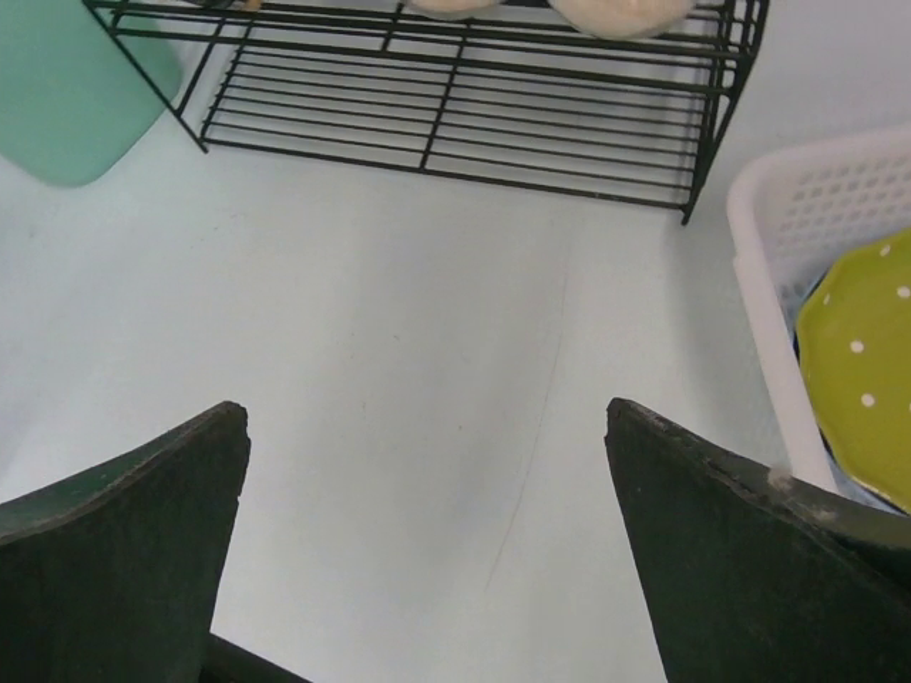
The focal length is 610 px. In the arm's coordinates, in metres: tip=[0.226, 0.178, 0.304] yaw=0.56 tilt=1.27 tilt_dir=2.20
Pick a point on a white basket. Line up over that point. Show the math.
White basket: pixel (831, 192)
Spot straight below the gripper: (516, 524)
Gap right in the picture ≈ 0.207 m
Gap up in the picture ≈ 0.183 m
Picture right, in the arm's axes = (cos(yaw), sin(yaw)) = (cos(0.56), sin(0.56)) = (0.847, 0.531)
Picture up, in the arm's axes = (-sin(yaw), cos(yaw)) = (-0.531, 0.847)
Move = gap right * picture right + gap up * picture up = 0.207 * (0.847, 0.531) + 0.183 * (-0.531, 0.847) = (0.078, 0.265) m
Goal = tip + move = (0.226, 0.178) + (0.078, 0.265) = (0.304, 0.443) m
Distance to move = sqrt(0.078^2 + 0.265^2) = 0.276 m
Lined up before the move (within 0.02 m)? 0.276 >= 0.02, so no
